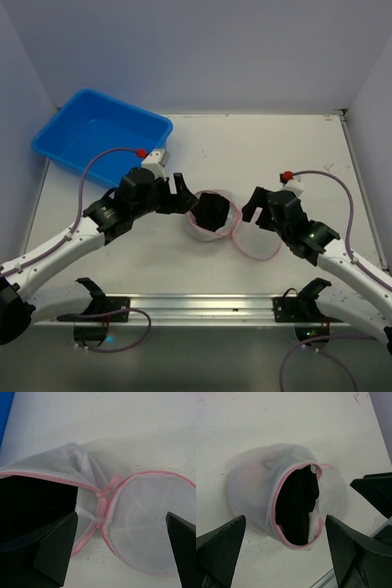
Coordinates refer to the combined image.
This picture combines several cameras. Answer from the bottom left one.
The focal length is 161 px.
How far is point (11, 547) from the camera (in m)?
0.069
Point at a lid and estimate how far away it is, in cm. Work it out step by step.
Position in the image: (121, 516)
Edges: (121, 560), (190, 481)
Size in the image = √((190 - 121)² + (560 - 481)²) = 105 px
Real size ≈ 17.3 cm
Depth = focal length × real size / size in the image = 161 × 17.3 / 105 = 26.5 cm
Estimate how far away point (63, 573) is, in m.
0.115
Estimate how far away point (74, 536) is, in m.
0.140
